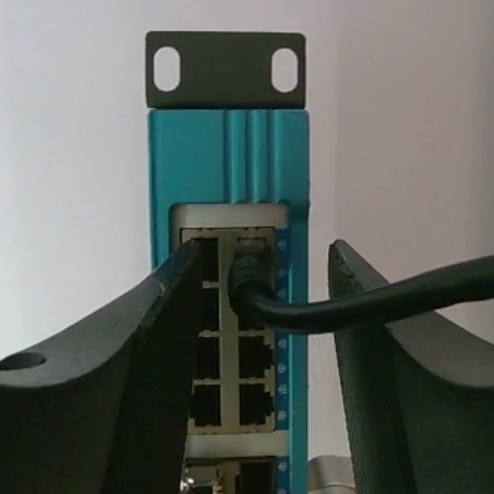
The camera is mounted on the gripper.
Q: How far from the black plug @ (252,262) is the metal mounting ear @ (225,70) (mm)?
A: 51 millimetres
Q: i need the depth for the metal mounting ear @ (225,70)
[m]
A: 0.153 metres
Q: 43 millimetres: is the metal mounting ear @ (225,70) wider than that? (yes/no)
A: no
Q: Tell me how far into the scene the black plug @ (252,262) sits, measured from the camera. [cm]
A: 14.6 centimetres
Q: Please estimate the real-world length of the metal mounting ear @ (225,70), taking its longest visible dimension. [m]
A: 0.042 metres
